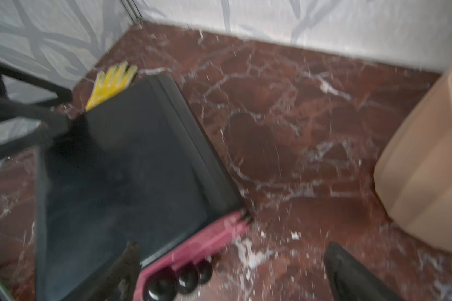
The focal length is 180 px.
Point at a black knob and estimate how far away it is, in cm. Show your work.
Pixel: (160, 289)
Endpoints: (144, 287), (177, 287)
Apparent size = 177 - 144 = 33 px
Real size ~ 2.7 cm
Distance = focal length * real size / apparent size = 180 * 2.7 / 33 = 14.7 cm
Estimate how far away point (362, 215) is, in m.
0.289
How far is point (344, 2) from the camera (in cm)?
38.7
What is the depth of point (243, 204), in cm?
17.0
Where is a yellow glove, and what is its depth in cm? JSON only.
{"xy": [111, 83], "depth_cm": 52.3}
